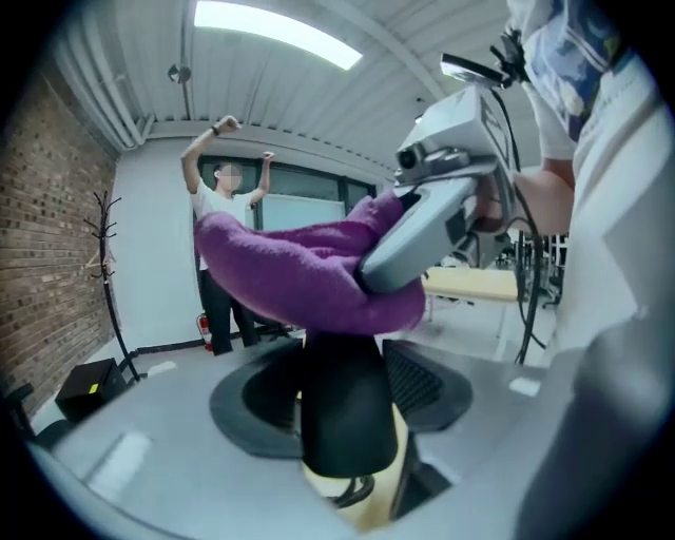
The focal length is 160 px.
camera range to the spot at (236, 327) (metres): 1.83
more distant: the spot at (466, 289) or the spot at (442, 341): spot at (442, 341)
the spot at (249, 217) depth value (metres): 2.15
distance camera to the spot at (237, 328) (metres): 1.84
